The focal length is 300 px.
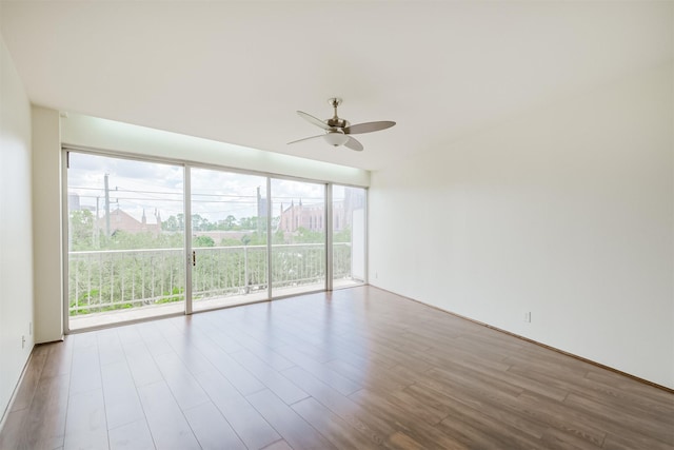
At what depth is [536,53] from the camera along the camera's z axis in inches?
85.1

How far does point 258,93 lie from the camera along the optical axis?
273cm

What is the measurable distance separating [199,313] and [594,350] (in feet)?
15.2

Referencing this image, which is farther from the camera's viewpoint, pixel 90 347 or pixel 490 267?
pixel 490 267

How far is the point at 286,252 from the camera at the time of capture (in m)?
5.61

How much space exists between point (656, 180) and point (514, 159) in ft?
4.19

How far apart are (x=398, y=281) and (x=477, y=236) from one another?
1858 mm

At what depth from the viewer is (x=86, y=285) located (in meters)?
4.09

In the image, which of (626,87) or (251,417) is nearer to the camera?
(251,417)

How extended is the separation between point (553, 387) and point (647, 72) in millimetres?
2720

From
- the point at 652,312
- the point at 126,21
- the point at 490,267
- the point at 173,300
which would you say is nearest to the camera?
the point at 126,21

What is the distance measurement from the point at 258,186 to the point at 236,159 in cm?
59

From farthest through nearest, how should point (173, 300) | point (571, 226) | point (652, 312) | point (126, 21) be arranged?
point (173, 300) → point (571, 226) → point (652, 312) → point (126, 21)

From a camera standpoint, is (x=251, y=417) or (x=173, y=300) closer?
(x=251, y=417)

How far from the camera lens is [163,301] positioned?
4652 millimetres

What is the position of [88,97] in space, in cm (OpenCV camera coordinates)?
(-233, -120, 279)

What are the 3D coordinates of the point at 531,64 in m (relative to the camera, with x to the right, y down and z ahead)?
(1.51, -1.25, 2.31)

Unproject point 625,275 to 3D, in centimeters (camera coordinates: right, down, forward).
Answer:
(252, 44, 260)

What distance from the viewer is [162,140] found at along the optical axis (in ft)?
13.0

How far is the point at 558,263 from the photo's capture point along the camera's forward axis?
309 cm

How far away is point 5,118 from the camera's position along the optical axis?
2096 millimetres

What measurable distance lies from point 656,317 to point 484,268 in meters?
1.62

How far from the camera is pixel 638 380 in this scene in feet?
8.15
